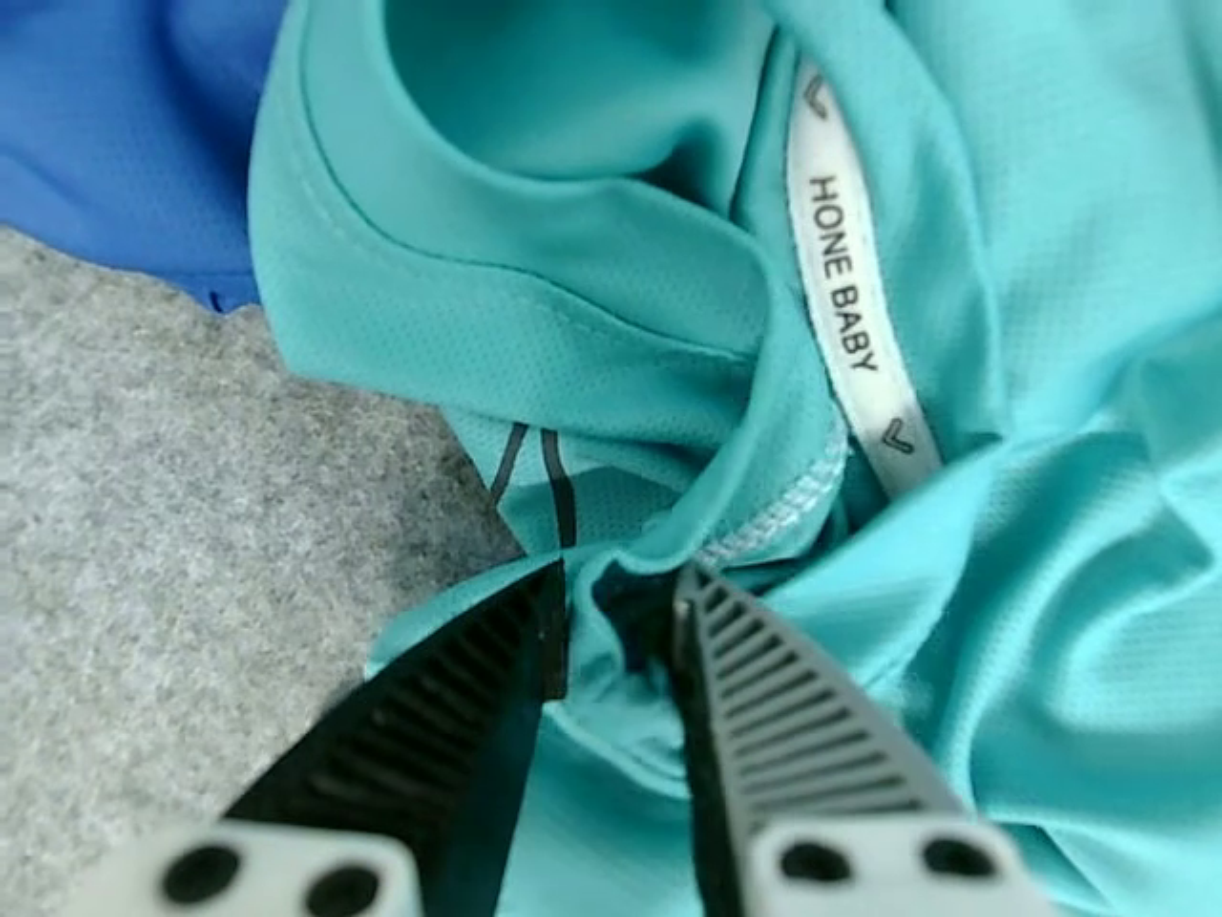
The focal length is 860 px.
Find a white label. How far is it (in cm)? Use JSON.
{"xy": [850, 287], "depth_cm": 12.4}
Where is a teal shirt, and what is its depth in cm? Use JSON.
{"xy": [953, 614], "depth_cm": 13.6}
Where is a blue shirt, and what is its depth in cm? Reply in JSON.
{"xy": [117, 132], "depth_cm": 12.1}
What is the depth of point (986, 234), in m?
0.119
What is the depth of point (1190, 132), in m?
0.118
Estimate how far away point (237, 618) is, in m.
0.164
